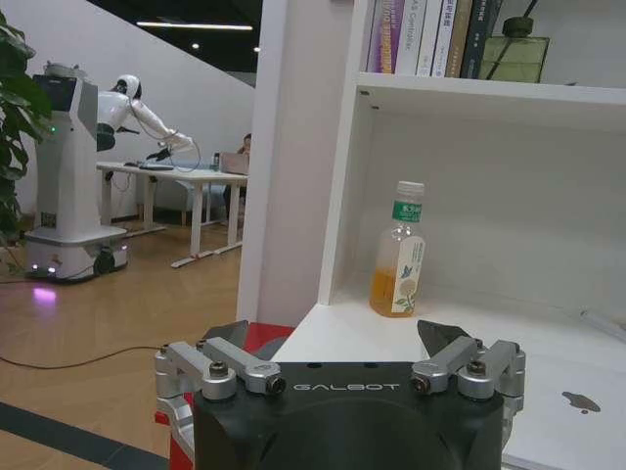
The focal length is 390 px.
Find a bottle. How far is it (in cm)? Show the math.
Location: (394, 291)
Opposite edges: (389, 317), (415, 183)
Span in pixels = √((415 - 389)² + (317 - 183)²) = 136 px
True span ≈ 20.1 cm
Distance = focal length · true span / span in pixels = 390 · 20.1 / 136 = 57.6 cm
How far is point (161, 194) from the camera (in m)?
4.38
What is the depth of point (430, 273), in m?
0.78
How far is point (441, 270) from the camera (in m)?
0.78
